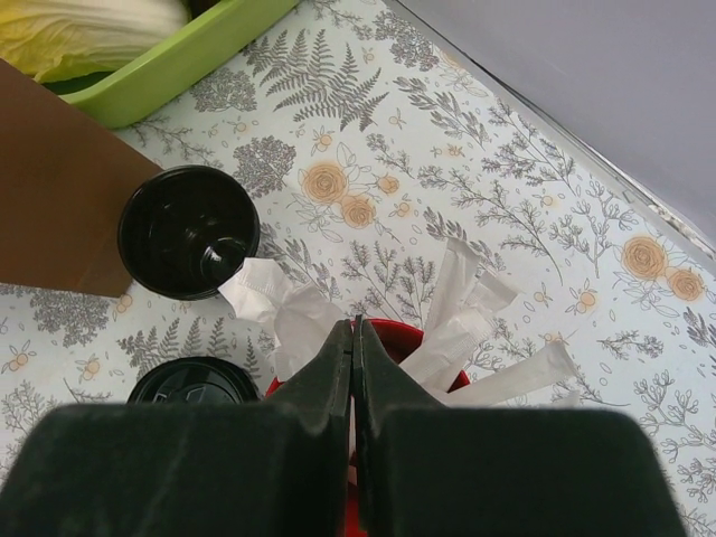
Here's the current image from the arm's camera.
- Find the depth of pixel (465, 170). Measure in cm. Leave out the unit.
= 40.4
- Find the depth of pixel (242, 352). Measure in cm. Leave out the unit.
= 36.6
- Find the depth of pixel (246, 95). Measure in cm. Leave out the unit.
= 42.1
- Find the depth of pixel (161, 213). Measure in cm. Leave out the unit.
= 31.2
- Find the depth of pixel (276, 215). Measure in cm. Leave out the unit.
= 39.3
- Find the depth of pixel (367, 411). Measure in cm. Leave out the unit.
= 7.4
